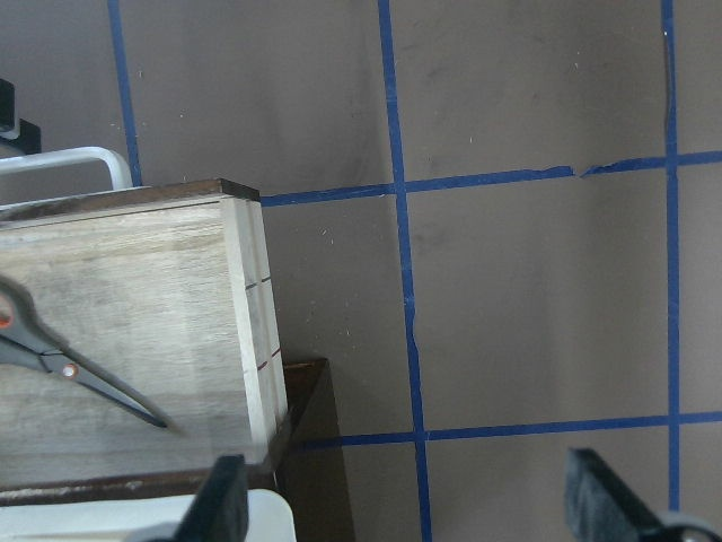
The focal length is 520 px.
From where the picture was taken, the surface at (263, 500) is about 30cm away.
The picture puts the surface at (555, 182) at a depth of 46cm.
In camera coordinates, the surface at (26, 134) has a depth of 34cm.
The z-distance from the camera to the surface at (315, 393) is 44cm.
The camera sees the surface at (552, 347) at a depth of 48cm.
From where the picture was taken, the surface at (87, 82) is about 47cm away.
